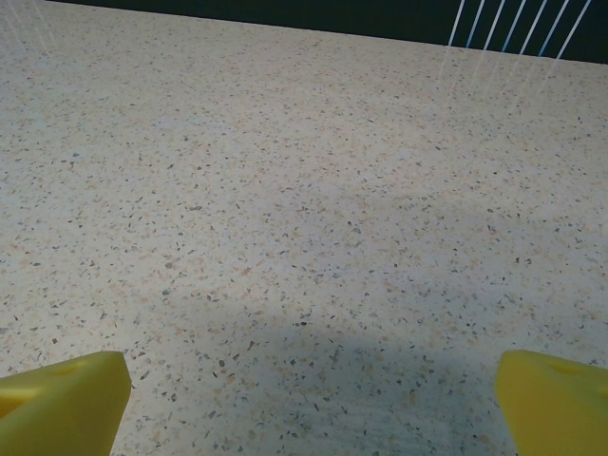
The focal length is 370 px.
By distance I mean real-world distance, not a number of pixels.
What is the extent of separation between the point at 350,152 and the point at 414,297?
0.406 ft

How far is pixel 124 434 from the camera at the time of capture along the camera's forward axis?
0.500ft

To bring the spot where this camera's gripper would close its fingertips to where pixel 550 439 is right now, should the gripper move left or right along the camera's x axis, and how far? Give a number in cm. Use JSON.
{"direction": "right", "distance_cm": 4.8}

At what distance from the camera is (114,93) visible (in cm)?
31.9

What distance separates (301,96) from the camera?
0.32 meters

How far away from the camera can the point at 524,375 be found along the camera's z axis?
0.08 metres

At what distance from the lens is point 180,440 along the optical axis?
0.498 feet

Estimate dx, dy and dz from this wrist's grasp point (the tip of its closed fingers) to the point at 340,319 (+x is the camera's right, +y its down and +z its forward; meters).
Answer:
(0.016, 0.010, 0.096)

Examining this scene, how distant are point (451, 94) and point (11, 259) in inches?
13.78

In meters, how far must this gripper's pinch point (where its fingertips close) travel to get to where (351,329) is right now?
0.10

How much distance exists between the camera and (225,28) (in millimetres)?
408

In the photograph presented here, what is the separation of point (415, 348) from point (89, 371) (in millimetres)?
144

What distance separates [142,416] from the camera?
15.7 cm

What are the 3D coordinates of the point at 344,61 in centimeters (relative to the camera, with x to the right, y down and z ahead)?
(3.9, -16.9, 36.6)

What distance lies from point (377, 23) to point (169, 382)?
1.292ft

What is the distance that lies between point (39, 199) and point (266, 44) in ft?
0.87

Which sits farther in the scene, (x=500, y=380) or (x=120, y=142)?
(x=120, y=142)

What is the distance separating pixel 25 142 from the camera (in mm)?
274

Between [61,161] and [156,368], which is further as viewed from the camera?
[61,161]

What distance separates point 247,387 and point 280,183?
0.437 feet

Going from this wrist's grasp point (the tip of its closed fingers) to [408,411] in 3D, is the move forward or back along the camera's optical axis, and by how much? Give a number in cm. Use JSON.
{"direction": "forward", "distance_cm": 6.8}

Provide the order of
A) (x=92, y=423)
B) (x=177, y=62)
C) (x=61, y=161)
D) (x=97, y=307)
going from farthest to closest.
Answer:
(x=177, y=62) > (x=61, y=161) > (x=97, y=307) > (x=92, y=423)

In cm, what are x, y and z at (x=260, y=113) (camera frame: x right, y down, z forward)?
(-3.7, -9.7, 30.4)

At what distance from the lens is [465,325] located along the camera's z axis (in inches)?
7.40

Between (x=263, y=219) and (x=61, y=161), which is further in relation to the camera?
(x=61, y=161)

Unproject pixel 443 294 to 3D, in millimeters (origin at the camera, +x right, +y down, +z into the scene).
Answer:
(74, 33, 200)

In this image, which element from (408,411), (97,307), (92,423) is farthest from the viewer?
(97,307)
